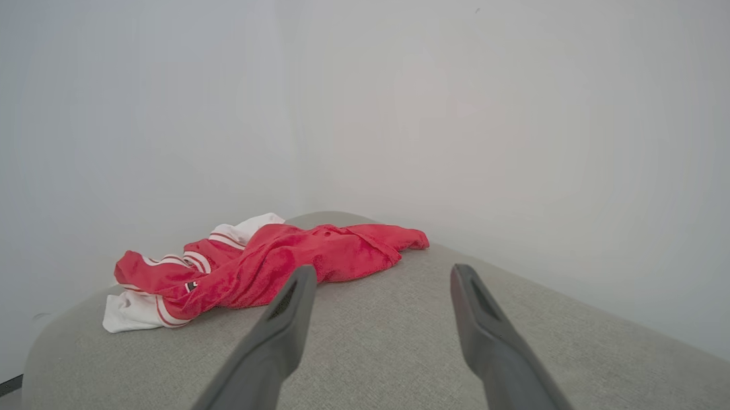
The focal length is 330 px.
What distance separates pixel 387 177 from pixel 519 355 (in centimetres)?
69.0

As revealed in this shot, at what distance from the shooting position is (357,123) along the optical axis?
77.2 cm

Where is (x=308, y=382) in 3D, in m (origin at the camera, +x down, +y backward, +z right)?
(0.158, -0.292, -0.050)

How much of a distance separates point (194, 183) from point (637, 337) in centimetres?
92.6

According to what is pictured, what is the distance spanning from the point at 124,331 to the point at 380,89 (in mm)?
580

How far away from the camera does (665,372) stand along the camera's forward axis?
285mm

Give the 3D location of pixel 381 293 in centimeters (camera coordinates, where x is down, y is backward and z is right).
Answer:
(10.6, -39.6, 2.0)

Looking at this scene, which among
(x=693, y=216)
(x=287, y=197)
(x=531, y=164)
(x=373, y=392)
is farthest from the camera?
(x=287, y=197)

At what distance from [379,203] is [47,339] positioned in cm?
60.3

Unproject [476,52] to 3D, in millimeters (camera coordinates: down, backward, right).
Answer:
(-241, -530, 177)

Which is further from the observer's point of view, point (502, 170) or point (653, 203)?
point (502, 170)

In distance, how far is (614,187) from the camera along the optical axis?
45.1 cm

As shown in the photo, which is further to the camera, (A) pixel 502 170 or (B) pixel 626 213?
(A) pixel 502 170

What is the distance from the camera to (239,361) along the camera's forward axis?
0.074 m

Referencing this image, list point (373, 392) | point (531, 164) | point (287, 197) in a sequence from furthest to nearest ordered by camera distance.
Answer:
point (287, 197) > point (531, 164) > point (373, 392)

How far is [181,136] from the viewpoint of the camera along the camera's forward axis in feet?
2.696

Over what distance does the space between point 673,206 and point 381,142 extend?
0.504 m

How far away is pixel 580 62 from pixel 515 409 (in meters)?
0.516

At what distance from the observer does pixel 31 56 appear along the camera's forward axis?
24.43 inches

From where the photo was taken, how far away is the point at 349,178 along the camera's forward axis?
853 mm

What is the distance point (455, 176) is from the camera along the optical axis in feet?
2.049

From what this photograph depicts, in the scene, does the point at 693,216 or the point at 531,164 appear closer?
the point at 693,216

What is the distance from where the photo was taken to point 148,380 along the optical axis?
31.8 centimetres
